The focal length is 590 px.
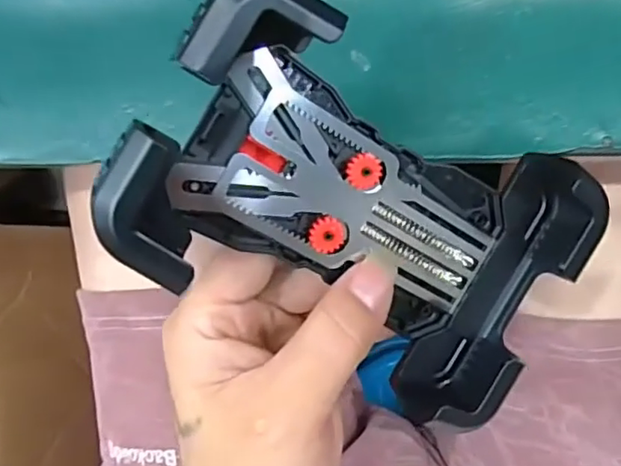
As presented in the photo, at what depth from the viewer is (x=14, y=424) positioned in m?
0.493

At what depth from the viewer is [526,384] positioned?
0.341 m

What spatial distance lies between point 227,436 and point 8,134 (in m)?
0.184

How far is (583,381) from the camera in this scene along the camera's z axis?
314mm

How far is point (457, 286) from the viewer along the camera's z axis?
0.213 m

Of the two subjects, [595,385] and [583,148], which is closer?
[583,148]

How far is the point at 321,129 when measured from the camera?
0.609 ft

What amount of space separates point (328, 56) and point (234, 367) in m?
0.137

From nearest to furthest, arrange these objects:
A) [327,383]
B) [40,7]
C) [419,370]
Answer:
1. [327,383]
2. [419,370]
3. [40,7]

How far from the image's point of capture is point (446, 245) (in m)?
0.208

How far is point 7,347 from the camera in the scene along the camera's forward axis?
19.44 inches

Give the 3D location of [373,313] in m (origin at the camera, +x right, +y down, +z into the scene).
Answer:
(0.020, 0.025, 0.189)

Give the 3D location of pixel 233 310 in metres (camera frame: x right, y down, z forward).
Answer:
(-0.025, 0.025, 0.197)

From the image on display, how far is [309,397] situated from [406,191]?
73 mm

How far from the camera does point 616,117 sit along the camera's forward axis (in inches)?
9.10

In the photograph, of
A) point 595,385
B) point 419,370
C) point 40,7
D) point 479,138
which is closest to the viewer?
point 419,370

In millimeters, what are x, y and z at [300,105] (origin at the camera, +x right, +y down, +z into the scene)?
(-3, -39, 182)

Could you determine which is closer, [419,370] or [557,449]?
[419,370]

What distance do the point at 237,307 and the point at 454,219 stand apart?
81mm

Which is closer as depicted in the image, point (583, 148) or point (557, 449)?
point (583, 148)

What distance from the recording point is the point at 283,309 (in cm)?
20.9

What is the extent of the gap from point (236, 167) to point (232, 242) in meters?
0.024

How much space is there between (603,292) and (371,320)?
0.175 meters
